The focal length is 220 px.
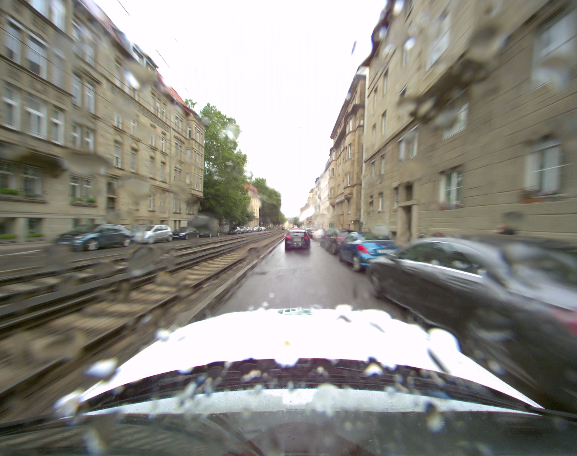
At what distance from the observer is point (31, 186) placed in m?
14.5

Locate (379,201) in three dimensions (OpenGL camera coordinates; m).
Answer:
(7.19, 2.04, -17.92)

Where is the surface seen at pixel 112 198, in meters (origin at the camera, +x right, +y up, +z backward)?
(-16.15, 2.53, -19.32)

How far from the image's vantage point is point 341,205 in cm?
3301

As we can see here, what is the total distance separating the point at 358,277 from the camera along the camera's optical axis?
7018mm

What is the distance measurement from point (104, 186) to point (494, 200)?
25.3 m

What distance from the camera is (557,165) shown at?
5.80 m

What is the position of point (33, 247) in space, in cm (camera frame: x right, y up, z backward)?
(-1494, -115, -1243)

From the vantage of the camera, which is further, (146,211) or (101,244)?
(146,211)

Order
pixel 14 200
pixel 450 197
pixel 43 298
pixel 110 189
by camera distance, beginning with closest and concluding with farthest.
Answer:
pixel 43 298
pixel 450 197
pixel 14 200
pixel 110 189

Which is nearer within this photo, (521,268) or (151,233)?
(521,268)

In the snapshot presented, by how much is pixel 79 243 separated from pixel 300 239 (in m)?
12.3

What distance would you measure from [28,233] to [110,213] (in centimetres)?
652

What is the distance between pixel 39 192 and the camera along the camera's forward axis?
547 inches

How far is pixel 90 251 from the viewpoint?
39.9ft

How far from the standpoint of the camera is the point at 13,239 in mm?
12348

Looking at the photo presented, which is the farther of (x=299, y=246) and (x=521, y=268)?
(x=299, y=246)

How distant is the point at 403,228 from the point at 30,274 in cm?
1620

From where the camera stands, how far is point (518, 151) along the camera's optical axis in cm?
662

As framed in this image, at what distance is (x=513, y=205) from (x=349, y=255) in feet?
17.2

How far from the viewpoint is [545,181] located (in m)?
6.06

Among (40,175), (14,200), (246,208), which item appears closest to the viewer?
(14,200)

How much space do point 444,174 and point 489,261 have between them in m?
9.89
